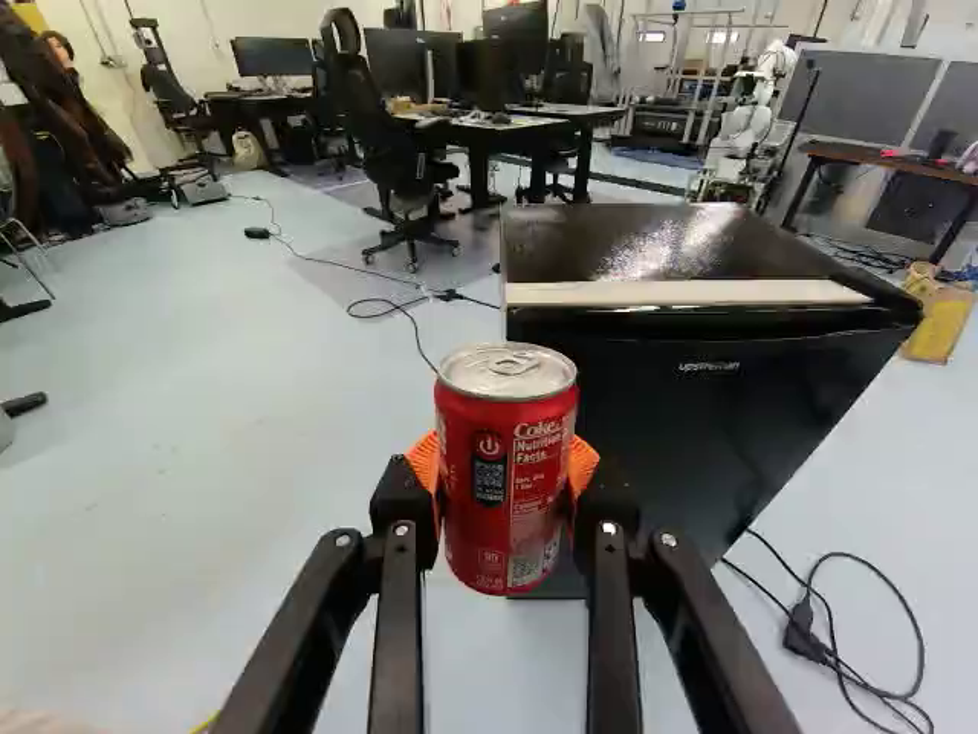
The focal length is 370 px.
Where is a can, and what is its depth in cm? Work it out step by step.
Location: (508, 467)
Edge pixels: (439, 468), (569, 468)
Size in the image = 569 - 439 = 130 px
Physical size: about 5.4 cm
Depth = focal length * physical size / size in the image = 370 * 5.4 / 130 = 15.4 cm
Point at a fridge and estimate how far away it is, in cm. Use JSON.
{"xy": [688, 413], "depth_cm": 48.1}
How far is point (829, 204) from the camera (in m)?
2.750
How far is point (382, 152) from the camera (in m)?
1.937
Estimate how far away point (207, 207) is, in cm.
335.4
